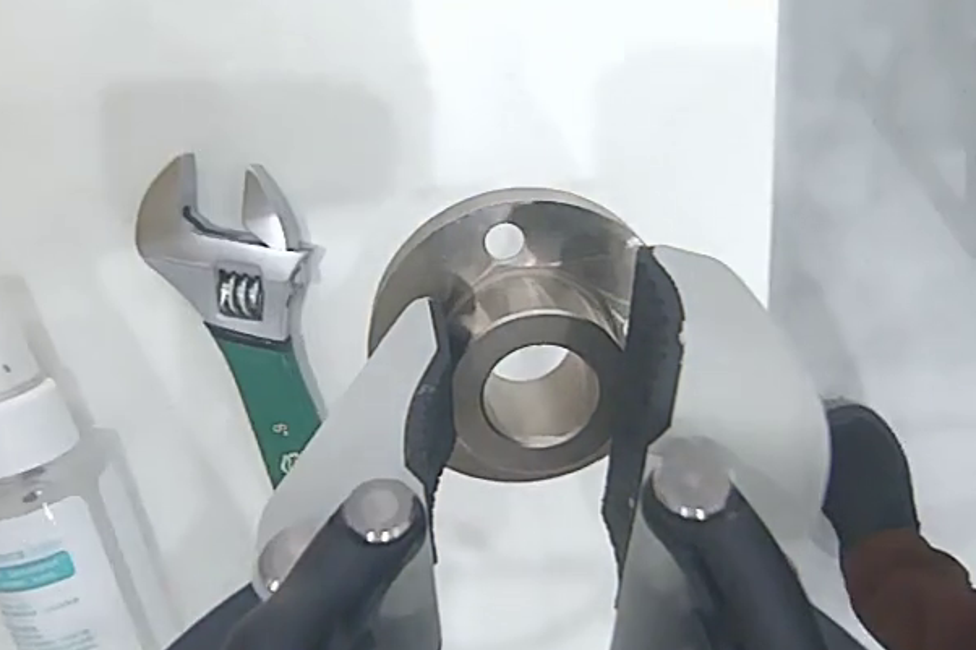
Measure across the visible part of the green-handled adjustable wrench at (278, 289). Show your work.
Physical size ≈ 3.3 cm
Edges: (209, 330), (317, 268)
Apparent size = √((317 − 209)² + (330 − 268)²) = 125 px
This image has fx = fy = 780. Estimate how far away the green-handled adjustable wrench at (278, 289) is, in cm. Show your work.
Distance = focal length × physical size ÷ apparent size = 780 × 3.3 ÷ 125 = 20.6 cm
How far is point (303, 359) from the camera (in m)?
0.209
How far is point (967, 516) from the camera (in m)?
0.882
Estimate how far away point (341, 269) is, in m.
0.200
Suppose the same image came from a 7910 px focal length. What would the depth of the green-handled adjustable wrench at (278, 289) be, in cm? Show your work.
Distance = focal length × physical size ÷ apparent size = 7910 × 3.3 ÷ 125 = 208.8 cm
